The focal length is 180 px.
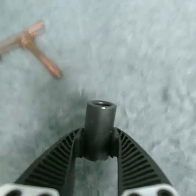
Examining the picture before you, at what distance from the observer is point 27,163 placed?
163mm

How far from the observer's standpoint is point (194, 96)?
0.175m

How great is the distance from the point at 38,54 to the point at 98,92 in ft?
0.280

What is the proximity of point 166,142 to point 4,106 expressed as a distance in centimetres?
16.2

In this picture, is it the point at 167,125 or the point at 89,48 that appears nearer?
the point at 167,125

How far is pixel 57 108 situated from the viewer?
18.5 centimetres

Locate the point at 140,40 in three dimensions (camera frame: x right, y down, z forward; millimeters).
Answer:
(50, -68, 217)

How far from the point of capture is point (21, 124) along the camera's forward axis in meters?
0.182

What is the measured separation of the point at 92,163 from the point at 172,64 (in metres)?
0.130

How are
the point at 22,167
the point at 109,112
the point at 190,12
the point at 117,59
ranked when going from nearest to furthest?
the point at 109,112 < the point at 22,167 < the point at 117,59 < the point at 190,12

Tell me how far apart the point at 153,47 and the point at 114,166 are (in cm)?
13.8

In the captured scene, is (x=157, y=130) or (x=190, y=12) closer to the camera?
(x=157, y=130)

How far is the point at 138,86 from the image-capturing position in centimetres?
18.7

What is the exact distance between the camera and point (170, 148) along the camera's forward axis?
0.509 ft

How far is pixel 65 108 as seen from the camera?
18.5 centimetres

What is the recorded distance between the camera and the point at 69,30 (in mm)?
237

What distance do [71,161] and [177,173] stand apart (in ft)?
0.316

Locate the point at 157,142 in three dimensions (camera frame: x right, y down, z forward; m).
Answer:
(0.052, 0.039, 0.159)

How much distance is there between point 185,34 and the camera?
0.213m

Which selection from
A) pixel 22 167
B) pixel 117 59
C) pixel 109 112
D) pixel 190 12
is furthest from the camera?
pixel 190 12

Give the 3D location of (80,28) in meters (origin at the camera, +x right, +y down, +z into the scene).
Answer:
(-0.021, -0.089, 0.237)

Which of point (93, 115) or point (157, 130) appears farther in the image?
point (157, 130)
